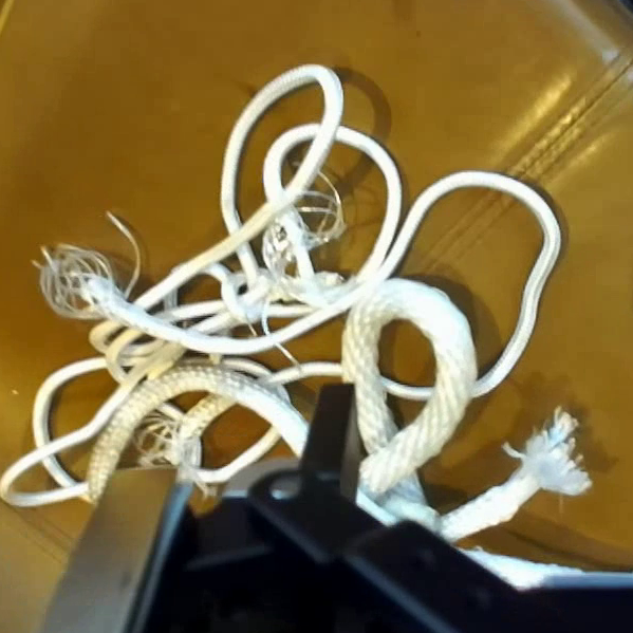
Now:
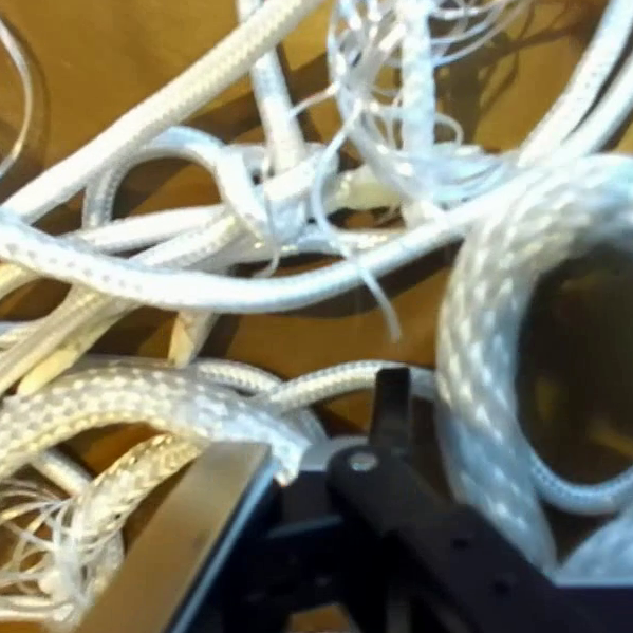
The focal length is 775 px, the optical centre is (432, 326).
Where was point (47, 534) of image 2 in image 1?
[169, 436]
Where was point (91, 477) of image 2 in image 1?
[184, 411]
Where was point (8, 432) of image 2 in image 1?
[145, 396]
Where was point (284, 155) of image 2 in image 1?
[251, 278]
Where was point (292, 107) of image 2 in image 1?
[252, 251]
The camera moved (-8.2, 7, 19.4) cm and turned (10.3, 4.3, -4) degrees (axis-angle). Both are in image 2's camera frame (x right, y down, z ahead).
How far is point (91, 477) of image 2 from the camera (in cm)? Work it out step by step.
Same point in image 1: (184, 411)
Lens distortion: small
Corrected for the turn = (184, 411) rotated by (-10.3, -4.3, 4) degrees = (97, 540)
Disparity in y = 540 - 477 = 63 px
Pixels from centre = 540 - 326 = 214 px
Depth = (focal length · move down - pixels from centre · move ahead) / disparity = (775 · 7 - 214 · 19.4) / 63 = (5425 - 4151.6) / 63 = 1273.4 / 63 = 20.2 cm
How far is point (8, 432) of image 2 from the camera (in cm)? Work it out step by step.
Same point in image 1: (145, 396)
Lens distortion: small
Corrected for the turn = (145, 396) rotated by (-10.3, -4.3, 4) degrees = (57, 521)
Disparity in y = 521 - 432 = 89 px
Pixels from centre = 521 - 326 = 195 px
Depth = (focal length · move down - pixels from centre · move ahead) / disparity = (775 · 7 - 195 · 19.4) / 89 = (5425 - 3783) / 89 = 1642 / 89 = 18.4 cm
